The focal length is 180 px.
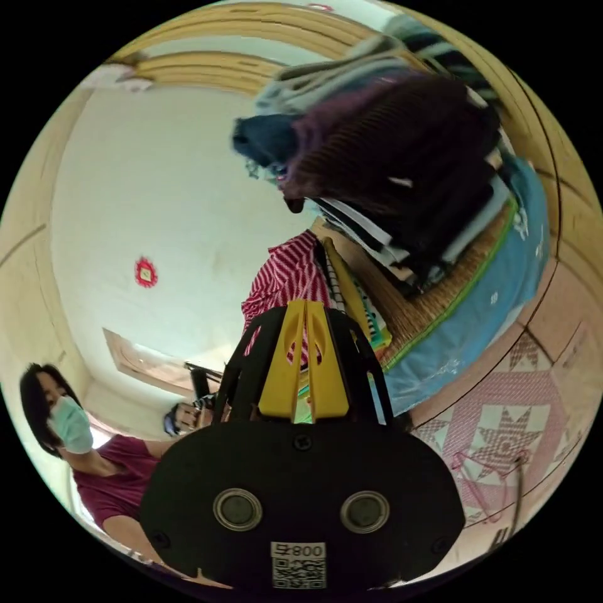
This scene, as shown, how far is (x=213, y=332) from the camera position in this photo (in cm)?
186.5

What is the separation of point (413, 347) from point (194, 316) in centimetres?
196.2

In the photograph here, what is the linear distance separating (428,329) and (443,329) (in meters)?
0.030

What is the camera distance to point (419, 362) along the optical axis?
315 mm

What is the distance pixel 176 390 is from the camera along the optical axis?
9.020ft

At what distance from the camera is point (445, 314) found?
0.245m

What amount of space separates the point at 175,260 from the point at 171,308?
609mm

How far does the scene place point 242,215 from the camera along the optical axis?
3.588 ft

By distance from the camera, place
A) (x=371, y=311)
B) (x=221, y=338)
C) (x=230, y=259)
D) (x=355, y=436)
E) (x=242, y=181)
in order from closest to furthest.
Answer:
1. (x=355, y=436)
2. (x=371, y=311)
3. (x=242, y=181)
4. (x=230, y=259)
5. (x=221, y=338)

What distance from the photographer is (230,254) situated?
4.218 ft

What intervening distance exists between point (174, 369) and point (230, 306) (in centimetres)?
207.9

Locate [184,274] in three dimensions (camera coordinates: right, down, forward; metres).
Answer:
(-1.059, -0.288, 1.336)

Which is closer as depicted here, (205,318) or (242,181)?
(242,181)

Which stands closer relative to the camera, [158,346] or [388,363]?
[388,363]

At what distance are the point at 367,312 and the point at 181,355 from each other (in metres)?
2.714

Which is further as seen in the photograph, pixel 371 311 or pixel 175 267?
pixel 175 267

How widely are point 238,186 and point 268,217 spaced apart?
0.300 metres

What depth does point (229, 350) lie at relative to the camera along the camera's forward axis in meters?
2.125

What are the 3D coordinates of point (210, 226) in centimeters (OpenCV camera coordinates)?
(-69.7, -59.2, 111.0)

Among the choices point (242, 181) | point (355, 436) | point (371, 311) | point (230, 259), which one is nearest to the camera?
point (355, 436)

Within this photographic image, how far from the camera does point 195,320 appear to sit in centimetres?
171.9

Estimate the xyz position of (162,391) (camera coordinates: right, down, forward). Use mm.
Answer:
(-2779, 1634, 2566)

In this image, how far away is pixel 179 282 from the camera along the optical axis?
54.18 inches
